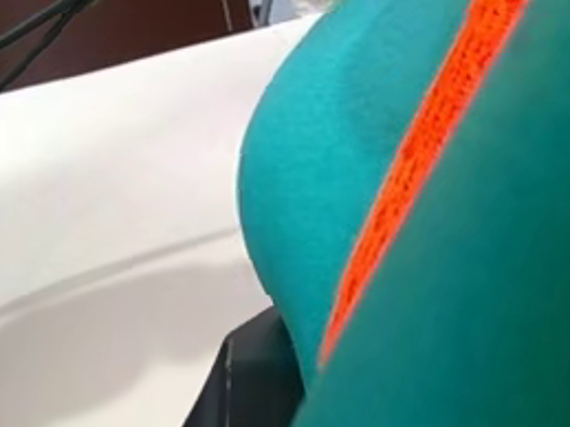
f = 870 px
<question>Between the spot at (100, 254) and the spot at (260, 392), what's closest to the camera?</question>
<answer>the spot at (260, 392)</answer>
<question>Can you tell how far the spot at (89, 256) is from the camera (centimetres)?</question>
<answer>48.2 cm</answer>
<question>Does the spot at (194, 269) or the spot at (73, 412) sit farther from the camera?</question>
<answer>the spot at (194, 269)</answer>
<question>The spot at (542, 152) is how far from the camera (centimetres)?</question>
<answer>4.5 cm</answer>
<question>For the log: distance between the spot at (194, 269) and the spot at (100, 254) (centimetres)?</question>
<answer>6.5 cm</answer>
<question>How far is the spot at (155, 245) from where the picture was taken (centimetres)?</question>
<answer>47.9 cm</answer>
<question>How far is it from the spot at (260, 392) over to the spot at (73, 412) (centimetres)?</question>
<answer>32.3 cm</answer>
